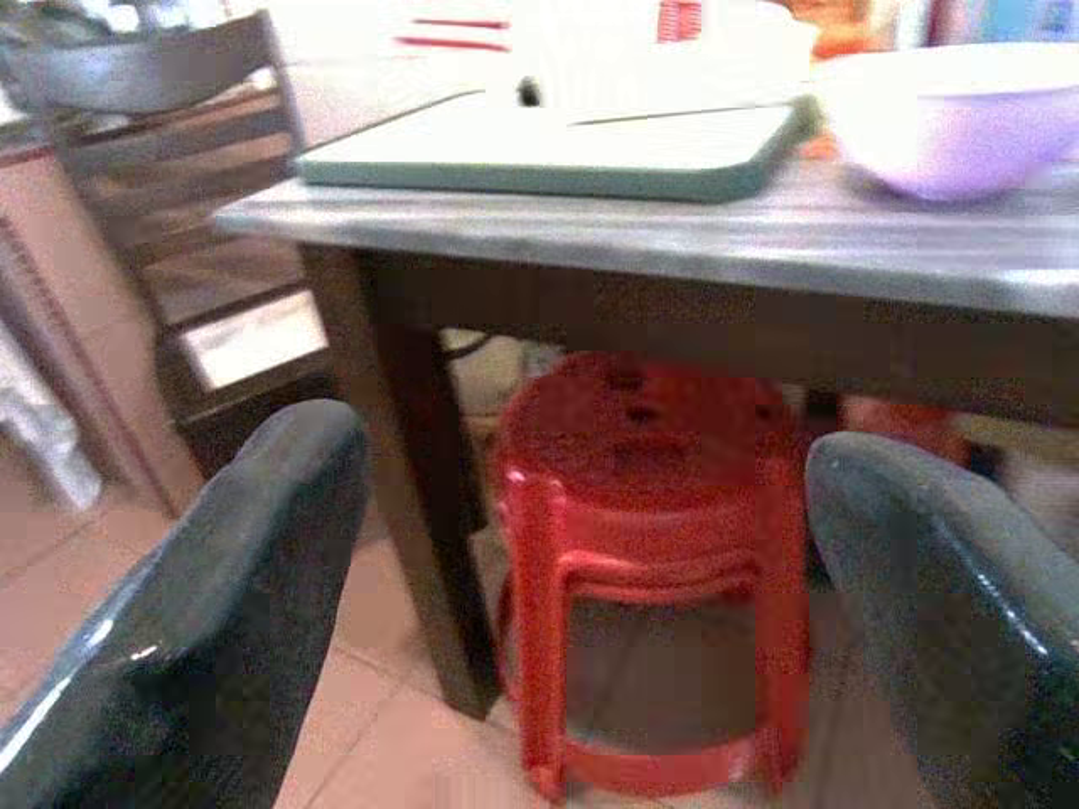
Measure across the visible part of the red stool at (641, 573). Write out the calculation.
Actual size ≈ 28.8 cm
Edge pixels: (509, 581), (803, 565)
Size in pixels = √((803 − 509)² + (581 − 565)²) = 294 px
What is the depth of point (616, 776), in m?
0.757
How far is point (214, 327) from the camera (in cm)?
110.1
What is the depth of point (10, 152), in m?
1.010
